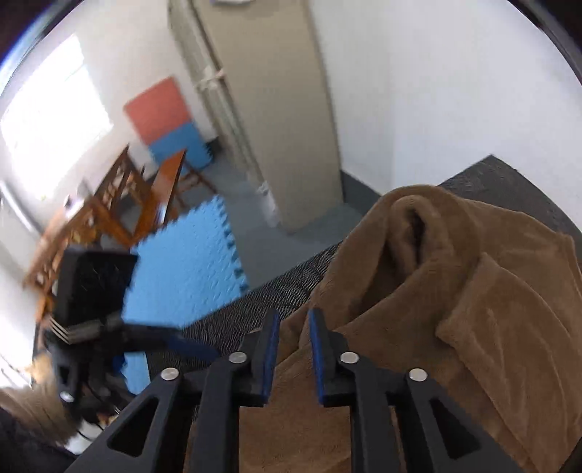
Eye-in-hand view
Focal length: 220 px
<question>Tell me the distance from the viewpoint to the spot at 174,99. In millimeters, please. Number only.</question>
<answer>1557</answer>
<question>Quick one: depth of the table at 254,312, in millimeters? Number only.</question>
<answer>227</answer>
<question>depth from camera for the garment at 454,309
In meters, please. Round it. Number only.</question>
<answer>0.15</answer>
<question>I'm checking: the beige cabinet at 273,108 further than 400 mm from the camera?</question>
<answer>yes</answer>
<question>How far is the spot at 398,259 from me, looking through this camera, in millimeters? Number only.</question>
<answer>187</answer>
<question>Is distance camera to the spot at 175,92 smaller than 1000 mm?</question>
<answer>no</answer>
